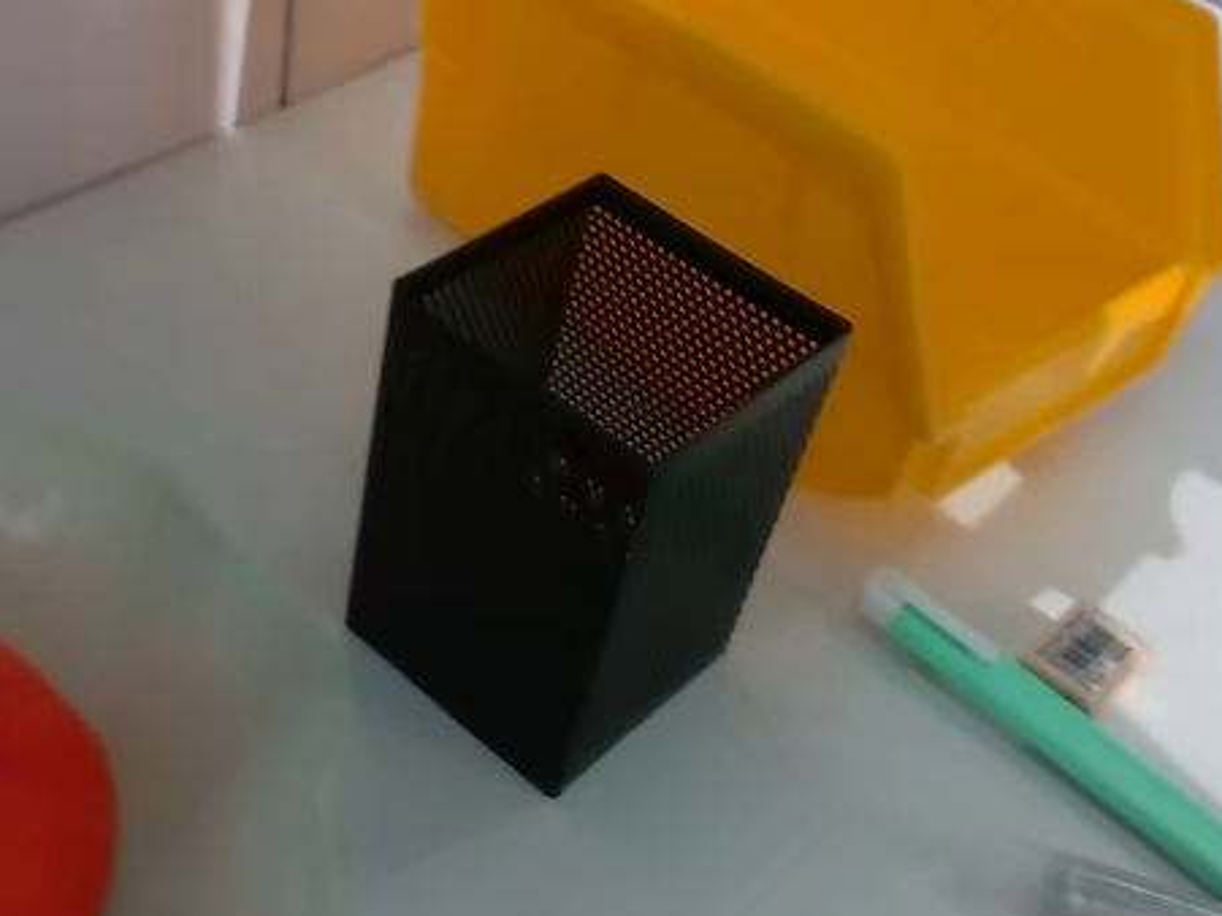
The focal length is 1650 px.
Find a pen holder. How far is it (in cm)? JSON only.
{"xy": [592, 475], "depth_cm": 32.3}
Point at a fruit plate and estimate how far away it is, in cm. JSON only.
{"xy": [212, 594], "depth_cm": 36.6}
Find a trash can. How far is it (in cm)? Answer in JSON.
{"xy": [822, 109], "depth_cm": 38.7}
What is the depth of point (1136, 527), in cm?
47.3
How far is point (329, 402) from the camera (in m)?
0.476
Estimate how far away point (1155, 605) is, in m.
0.451
